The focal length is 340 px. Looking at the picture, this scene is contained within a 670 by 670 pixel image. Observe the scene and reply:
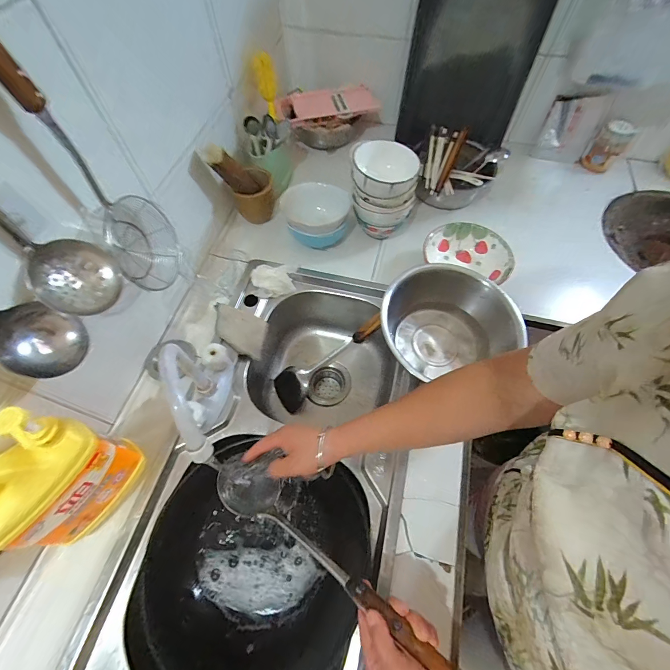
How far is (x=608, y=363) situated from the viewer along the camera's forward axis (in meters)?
0.229

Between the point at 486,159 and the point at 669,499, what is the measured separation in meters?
0.798

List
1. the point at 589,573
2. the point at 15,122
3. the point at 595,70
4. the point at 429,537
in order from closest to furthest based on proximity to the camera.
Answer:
the point at 589,573 < the point at 15,122 < the point at 429,537 < the point at 595,70

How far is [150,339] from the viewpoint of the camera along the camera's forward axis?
0.625 m

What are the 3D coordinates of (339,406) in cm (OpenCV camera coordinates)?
(1.0, 16.0, 76.0)

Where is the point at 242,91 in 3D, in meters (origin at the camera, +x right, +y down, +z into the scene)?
(-0.196, -0.513, 0.712)

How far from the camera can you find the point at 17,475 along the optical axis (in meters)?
0.357

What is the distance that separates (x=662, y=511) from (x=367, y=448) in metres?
0.277

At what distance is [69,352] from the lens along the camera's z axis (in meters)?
0.411

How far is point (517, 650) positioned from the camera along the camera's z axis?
365 mm

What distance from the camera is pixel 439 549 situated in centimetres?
49.5

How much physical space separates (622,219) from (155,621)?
122.7 cm

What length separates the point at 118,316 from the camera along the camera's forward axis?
0.583 meters

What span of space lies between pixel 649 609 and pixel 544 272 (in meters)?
0.807

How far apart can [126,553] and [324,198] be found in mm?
718

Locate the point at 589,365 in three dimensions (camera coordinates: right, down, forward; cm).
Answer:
(19.6, 2.4, 26.0)

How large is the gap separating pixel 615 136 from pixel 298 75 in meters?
0.868

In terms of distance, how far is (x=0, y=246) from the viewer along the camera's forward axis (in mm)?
353

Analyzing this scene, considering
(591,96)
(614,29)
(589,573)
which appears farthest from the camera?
(591,96)

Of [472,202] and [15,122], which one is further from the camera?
[472,202]

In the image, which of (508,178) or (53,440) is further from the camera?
(508,178)

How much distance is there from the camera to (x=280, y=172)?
843mm
